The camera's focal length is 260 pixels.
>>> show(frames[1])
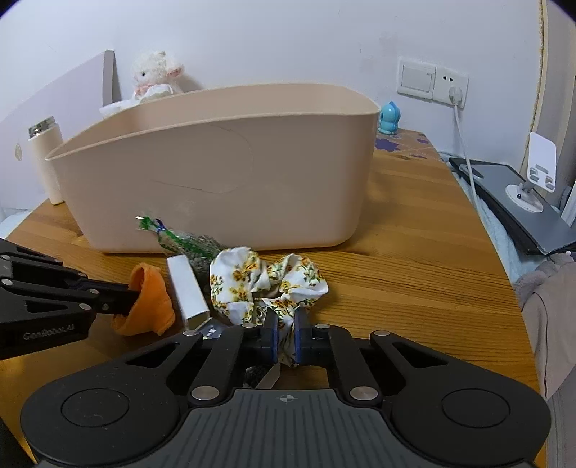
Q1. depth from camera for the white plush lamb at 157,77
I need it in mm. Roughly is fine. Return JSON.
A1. {"answer_mm": 481}

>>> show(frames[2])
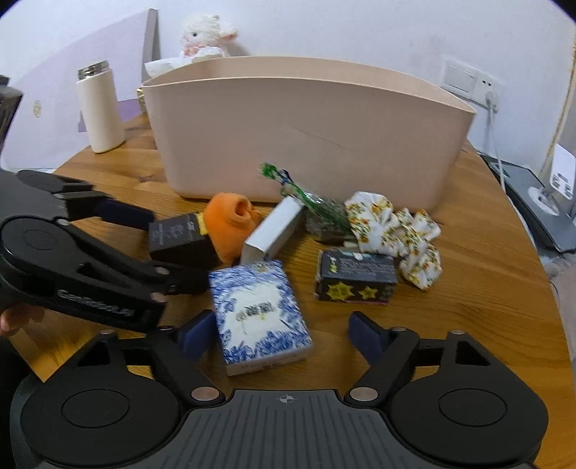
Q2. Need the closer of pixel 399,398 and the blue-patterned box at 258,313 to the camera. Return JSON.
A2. {"answer": "pixel 399,398"}

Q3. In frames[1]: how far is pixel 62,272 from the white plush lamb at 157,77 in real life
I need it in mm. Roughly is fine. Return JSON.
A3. {"answer_mm": 568}

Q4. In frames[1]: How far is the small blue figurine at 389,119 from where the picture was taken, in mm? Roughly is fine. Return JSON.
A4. {"answer_mm": 475}

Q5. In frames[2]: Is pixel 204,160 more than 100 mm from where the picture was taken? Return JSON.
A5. {"answer": true}

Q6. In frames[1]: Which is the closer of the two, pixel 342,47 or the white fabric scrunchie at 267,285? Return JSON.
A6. {"answer": "white fabric scrunchie at 267,285"}

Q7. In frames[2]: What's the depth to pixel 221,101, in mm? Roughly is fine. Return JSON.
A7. {"answer_mm": 162}

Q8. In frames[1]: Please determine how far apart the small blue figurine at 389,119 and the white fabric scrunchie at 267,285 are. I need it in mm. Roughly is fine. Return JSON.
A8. {"answer_mm": 493}

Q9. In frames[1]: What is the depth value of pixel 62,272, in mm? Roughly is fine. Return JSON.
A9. {"answer_mm": 135}

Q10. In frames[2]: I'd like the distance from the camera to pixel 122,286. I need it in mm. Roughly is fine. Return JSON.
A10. {"answer_mm": 101}

